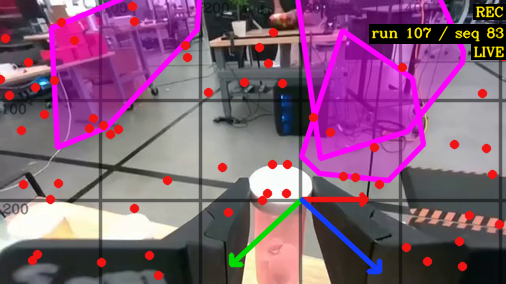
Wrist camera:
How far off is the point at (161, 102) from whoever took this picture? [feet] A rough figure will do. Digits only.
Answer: 11
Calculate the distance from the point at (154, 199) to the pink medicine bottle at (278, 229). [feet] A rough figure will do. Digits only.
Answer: 6
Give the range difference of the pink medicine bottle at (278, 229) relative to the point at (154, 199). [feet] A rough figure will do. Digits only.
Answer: -5
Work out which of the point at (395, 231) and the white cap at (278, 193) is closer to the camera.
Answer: point at (395, 231)
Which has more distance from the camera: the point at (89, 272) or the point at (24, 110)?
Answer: point at (24, 110)
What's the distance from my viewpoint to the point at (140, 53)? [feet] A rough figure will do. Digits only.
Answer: 12
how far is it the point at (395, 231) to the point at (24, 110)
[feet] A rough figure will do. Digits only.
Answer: 16
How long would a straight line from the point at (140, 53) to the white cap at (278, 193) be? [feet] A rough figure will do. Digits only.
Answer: 13
